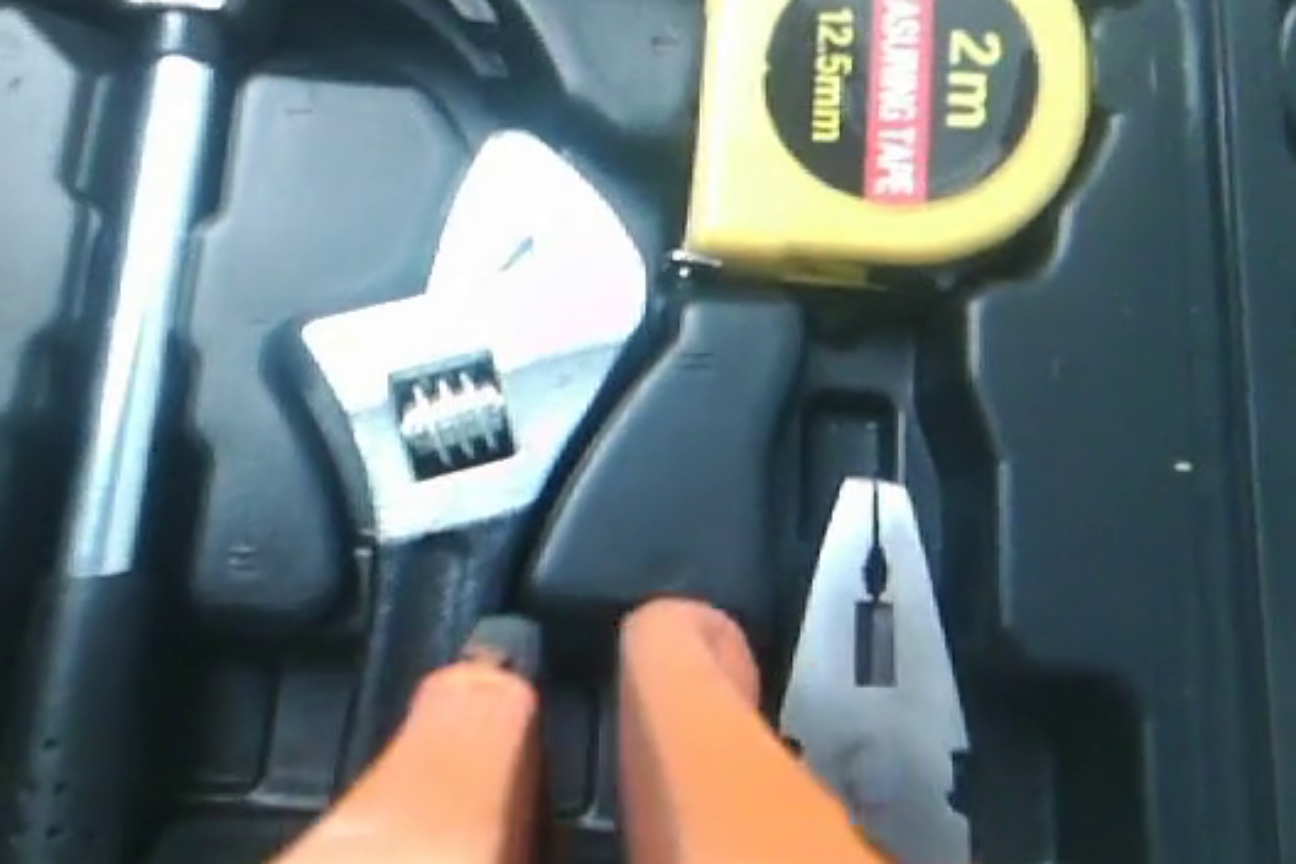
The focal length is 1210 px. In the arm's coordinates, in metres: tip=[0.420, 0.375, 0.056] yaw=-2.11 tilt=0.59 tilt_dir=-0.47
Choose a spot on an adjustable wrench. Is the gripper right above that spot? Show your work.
Adjustable wrench: pixel (452, 418)
Spot straight below the gripper: (593, 696)
Error right in the picture ~ -0.020 m
Error up in the picture ~ 0.037 m
Picture right, in the arm's axes = (cos(yaw), sin(yaw)) = (cos(-2.11), sin(-2.11)) = (-0.513, -0.858)
Picture up, in the arm's axes = (-sin(yaw), cos(yaw)) = (0.858, -0.513)
Move = error right * picture right + error up * picture up = -0.020 * (-0.513, -0.858) + 0.037 * (0.858, -0.513) = (0.042, -0.002) m
Target = tip + move = (0.420, 0.375) + (0.042, -0.002) = (0.462, 0.373) m
Distance to move = sqrt(0.042**2 + (-0.002)**2) = 0.042 m
Lined up (within 0.02 m)? 0.042 >= 0.02, so no
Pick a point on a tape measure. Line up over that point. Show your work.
Tape measure: pixel (902, 89)
Spot straight below the gripper: (593, 696)
Error right in the picture ~ 0.042 m
Error up in the picture ~ 0.085 m
Picture right, in the arm's axes = (cos(yaw), sin(yaw)) = (cos(-2.11), sin(-2.11)) = (-0.513, -0.858)
Picture up, in the arm's axes = (-sin(yaw), cos(yaw)) = (0.858, -0.513)
Move = error right * picture right + error up * picture up = 0.042 * (-0.513, -0.858) + 0.085 * (0.858, -0.513) = (0.051, -0.080) m
Target = tip + move = (0.420, 0.375) + (0.051, -0.080) = (0.471, 0.295) m
Distance to move = sqrt(0.051**2 + (-0.080)**2) = 0.095 m
Lined up before moving (within 0.02 m)? 0.095 >= 0.02, so no
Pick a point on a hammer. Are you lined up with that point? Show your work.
Hammer: pixel (175, 283)
Spot straight below the gripper: (593, 696)
Error right in the picture ~ -0.059 m
Error up in the picture ~ 0.056 m
Picture right, in the arm's axes = (cos(yaw), sin(yaw)) = (cos(-2.11), sin(-2.11)) = (-0.513, -0.858)
Picture up, in the arm's axes = (-sin(yaw), cos(yaw)) = (0.858, -0.513)
Move = error right * picture right + error up * picture up = -0.059 * (-0.513, -0.858) + 0.056 * (0.858, -0.513) = (0.078, 0.022) m
Target = tip + move = (0.420, 0.375) + (0.078, 0.022) = (0.498, 0.397) m
Distance to move = sqrt(0.078**2 + 0.022**2) = 0.081 m
Lined up (within 0.02 m)? 0.081 >= 0.02, so no
